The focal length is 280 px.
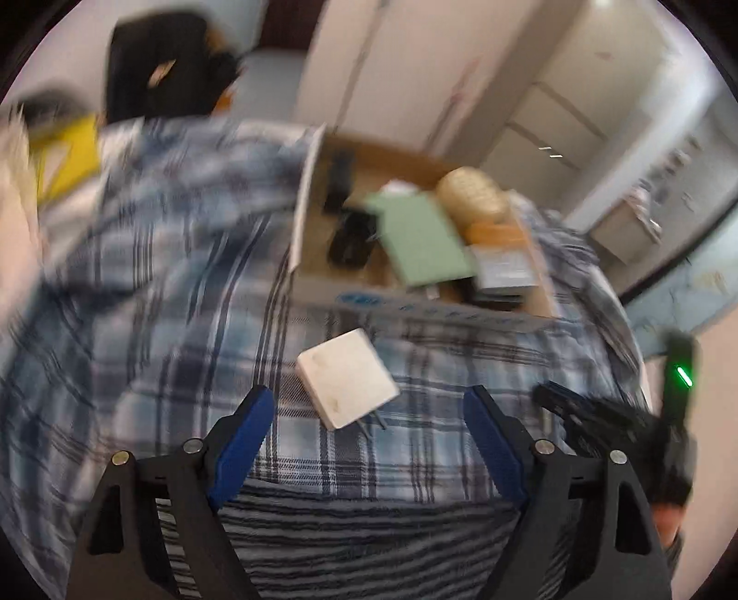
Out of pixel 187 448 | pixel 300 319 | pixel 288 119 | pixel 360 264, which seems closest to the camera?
pixel 187 448

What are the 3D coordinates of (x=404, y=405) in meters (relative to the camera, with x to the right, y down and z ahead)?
(0.024, 0.064, 0.185)

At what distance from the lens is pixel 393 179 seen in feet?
0.94

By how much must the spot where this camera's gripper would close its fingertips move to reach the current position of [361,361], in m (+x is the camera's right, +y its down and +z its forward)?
(-0.004, -0.005, 0.038)

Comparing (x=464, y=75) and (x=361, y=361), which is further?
(x=464, y=75)

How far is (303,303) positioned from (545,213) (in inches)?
18.41

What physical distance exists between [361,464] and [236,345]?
0.11 m

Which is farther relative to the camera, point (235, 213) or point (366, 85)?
point (366, 85)

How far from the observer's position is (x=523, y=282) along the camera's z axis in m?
0.23

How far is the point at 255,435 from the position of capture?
8.8cm

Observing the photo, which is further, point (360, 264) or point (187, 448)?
point (360, 264)

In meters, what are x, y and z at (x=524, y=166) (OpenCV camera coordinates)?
(0.754, -0.704, 1.091)

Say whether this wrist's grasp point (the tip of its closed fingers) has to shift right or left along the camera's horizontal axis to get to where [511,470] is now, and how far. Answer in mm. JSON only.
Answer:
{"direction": "right", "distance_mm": 42}

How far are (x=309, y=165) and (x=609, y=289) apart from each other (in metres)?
0.58

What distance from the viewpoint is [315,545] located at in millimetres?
108

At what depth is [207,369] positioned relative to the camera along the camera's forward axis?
144 mm

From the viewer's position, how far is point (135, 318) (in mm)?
130

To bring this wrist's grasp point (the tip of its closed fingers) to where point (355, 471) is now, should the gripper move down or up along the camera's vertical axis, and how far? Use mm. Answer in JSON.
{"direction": "down", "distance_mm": 63}

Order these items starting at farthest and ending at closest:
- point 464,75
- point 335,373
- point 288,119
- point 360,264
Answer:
point 288,119, point 464,75, point 360,264, point 335,373

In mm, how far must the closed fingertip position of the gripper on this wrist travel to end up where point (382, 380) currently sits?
37

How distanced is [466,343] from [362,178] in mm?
190

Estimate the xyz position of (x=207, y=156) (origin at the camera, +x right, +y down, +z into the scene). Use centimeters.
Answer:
(-15.1, -14.5, 20.4)

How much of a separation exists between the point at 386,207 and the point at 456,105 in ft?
5.02

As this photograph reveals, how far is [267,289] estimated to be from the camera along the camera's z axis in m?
0.18

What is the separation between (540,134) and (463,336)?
128.4 centimetres

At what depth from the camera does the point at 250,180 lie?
8.39 inches

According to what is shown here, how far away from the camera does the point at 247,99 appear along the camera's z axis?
1.64 metres
